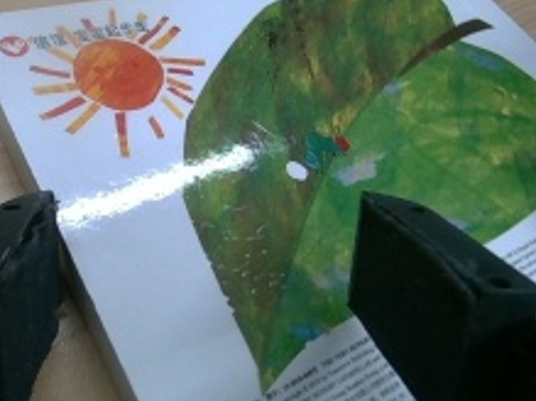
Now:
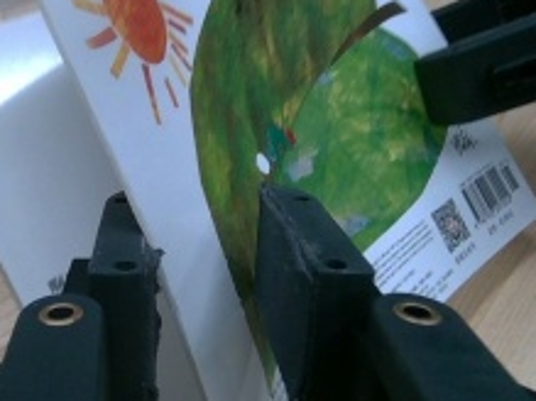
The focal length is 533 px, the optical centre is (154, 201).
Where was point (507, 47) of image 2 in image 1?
moved
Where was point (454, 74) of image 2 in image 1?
moved
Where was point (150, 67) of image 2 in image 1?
moved
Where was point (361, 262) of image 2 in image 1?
on the gripper
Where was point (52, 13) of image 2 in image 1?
moved
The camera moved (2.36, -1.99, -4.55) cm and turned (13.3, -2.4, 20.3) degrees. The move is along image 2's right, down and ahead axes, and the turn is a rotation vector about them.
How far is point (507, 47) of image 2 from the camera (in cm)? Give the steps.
Match in image 1: it moved, so can't triangulate
Depth by eye ≈ 15.5 cm
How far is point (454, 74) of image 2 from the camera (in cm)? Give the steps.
Match in image 1: it moved, so can't triangulate
Depth by eye ≈ 16.2 cm
